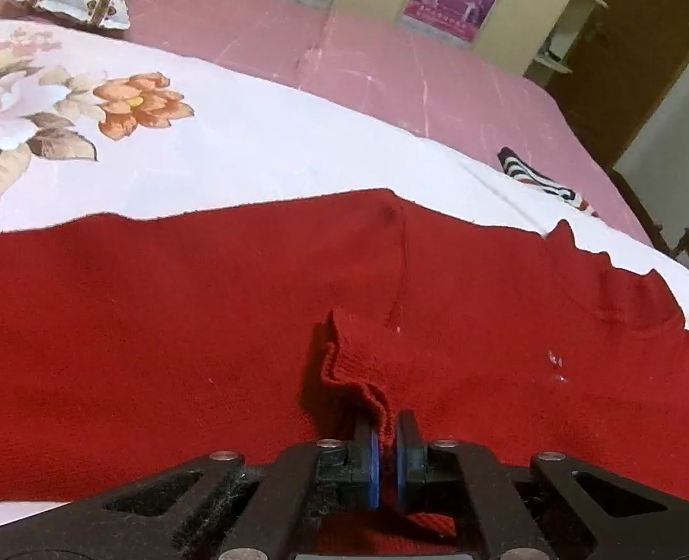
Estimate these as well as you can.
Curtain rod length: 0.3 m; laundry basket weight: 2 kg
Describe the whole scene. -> A black two-fingered gripper is pinching a fold of fabric on a piece of clothing laid out flat. The clothing lies on a white surface with a floral print, and a pink surface, a small striped cloth and part of a room can be seen beyond it.
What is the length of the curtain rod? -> 0.3 m
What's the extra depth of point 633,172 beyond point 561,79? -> 1.8 feet
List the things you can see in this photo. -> In view are a red garment, a black gripper, a white floral-printed surface, a striped cloth, a pink surface, a pink poster and a brown door.
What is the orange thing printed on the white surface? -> It is a flower with orange petals, part of a floral print.
